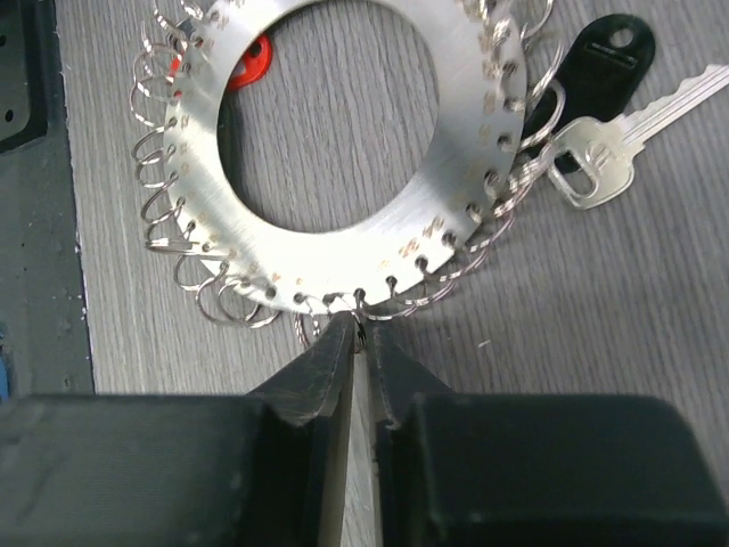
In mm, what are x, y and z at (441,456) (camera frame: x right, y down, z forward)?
(5, 13, 32)

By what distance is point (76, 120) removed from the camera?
0.212m

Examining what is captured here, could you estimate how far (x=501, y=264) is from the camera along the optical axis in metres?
0.138

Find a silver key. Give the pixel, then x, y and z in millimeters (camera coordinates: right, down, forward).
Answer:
(598, 158), at (67, -33, 127)

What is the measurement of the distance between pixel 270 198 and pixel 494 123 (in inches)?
3.34

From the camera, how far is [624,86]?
0.410 feet

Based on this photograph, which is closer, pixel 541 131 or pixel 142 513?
pixel 142 513

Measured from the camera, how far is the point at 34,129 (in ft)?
0.710

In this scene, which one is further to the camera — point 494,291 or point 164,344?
point 164,344

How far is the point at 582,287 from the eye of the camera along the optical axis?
0.129 metres

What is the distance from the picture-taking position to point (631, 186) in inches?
4.96

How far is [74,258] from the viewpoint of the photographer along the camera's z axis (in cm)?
20.7

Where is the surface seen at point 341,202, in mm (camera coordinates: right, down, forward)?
(-9, -25, 159)

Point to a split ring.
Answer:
(359, 328)

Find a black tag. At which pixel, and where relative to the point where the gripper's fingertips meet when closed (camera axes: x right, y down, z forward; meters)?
[609,51], offset (0.073, -0.081, -0.023)

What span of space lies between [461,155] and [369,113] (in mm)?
39

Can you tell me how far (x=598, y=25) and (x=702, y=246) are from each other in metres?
0.069

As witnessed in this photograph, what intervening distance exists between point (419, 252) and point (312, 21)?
0.099 meters

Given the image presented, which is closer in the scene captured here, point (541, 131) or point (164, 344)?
point (541, 131)

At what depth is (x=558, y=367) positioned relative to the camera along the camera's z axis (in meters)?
0.131
